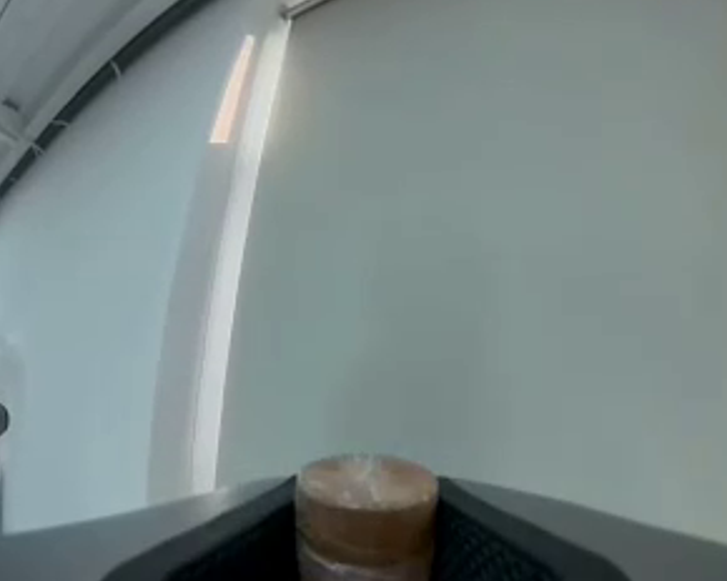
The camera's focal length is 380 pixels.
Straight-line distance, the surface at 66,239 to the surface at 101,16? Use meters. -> around 1.188m
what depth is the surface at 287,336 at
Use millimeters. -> around 791mm
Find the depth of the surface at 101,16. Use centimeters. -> around 141.1cm
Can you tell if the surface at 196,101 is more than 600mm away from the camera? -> yes
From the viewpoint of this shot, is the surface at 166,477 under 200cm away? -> yes
